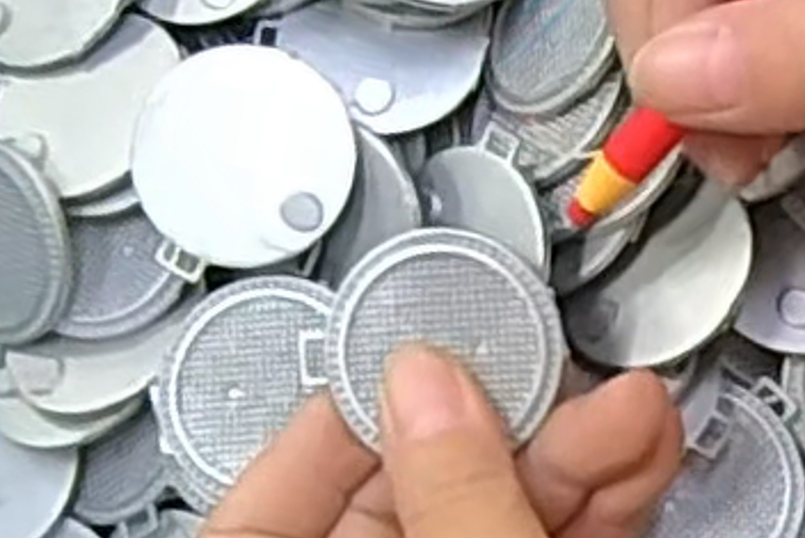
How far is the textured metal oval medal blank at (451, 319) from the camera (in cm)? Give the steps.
Edge pixels: (325, 341), (566, 341)
Physical span ≈ 4.1 cm
Span in the image = 566 - 325 = 241 px
Focal length ≈ 1460 px
Distance from the camera = focal length * physical span / span in the image = 1460 * 4.1 / 241 = 24.8 cm
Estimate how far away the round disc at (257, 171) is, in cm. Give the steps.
Edge pixels: (243, 43), (243, 272)
Physical span ≈ 4.3 cm
Span in the image = 272 - 43 = 229 px
Distance from the camera = focal length * physical span / span in the image = 1460 * 4.3 / 229 = 27.4 cm
